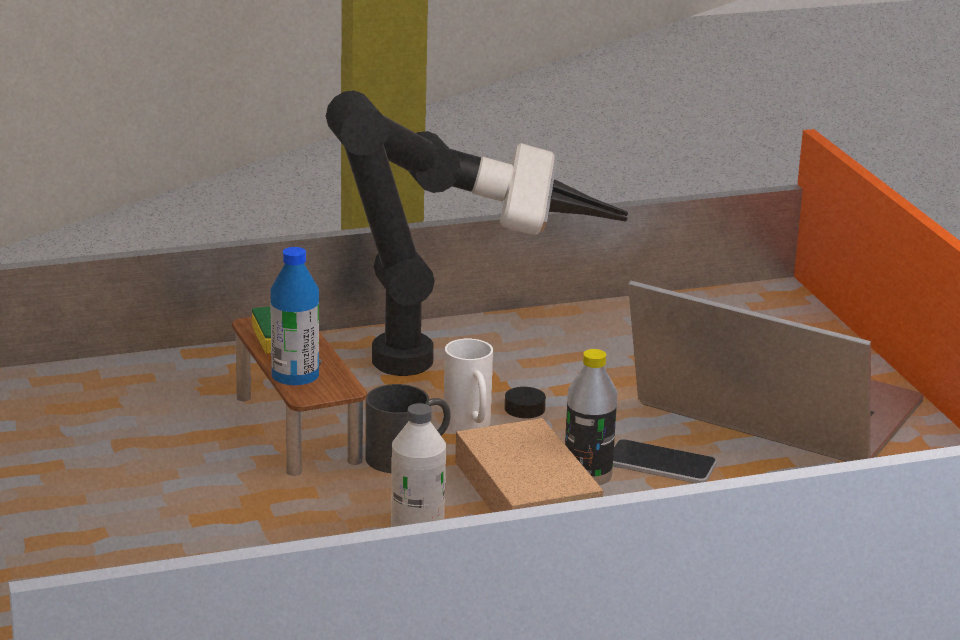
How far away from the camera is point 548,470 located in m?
2.767

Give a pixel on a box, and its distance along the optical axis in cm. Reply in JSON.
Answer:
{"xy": [522, 466], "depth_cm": 277.4}

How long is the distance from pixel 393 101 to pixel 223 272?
60.76 inches

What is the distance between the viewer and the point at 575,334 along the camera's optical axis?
3246mm

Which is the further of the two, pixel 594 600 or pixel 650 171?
pixel 650 171

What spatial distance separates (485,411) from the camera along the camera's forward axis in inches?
114.44

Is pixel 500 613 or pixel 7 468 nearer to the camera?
pixel 500 613

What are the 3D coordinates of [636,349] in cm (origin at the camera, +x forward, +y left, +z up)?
(298.0, -21.9, -4.1)

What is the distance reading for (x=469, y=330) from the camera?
3248 millimetres

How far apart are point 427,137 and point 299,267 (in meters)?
0.439

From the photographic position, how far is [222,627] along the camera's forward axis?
2.139 meters

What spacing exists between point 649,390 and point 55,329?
86.6 centimetres

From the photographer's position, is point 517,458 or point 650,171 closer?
point 517,458

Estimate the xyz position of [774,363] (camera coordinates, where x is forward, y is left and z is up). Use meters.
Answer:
(2.862, -0.397, -0.059)

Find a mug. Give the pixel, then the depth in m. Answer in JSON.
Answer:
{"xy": [468, 383], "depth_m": 2.922}

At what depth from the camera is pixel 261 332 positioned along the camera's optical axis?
114.69 inches

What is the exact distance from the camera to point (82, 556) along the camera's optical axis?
2.636 m

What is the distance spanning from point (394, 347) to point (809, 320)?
0.674 metres

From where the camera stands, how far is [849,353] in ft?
9.127
